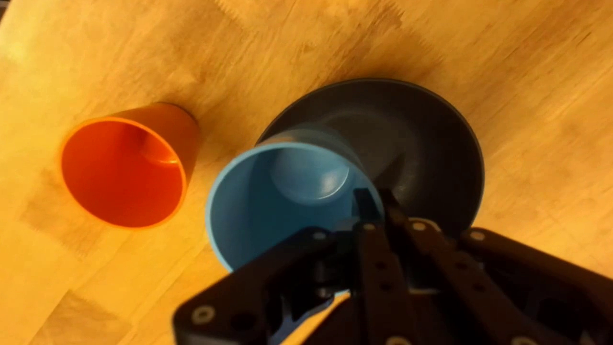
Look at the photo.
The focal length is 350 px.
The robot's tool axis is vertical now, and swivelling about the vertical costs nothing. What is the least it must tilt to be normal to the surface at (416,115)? 66°
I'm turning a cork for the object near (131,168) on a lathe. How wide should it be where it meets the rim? 72 mm
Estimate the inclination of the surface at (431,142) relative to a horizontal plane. 64°
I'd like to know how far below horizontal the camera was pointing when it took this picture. 66°
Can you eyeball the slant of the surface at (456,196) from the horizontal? 69°
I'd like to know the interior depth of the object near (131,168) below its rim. 83 mm
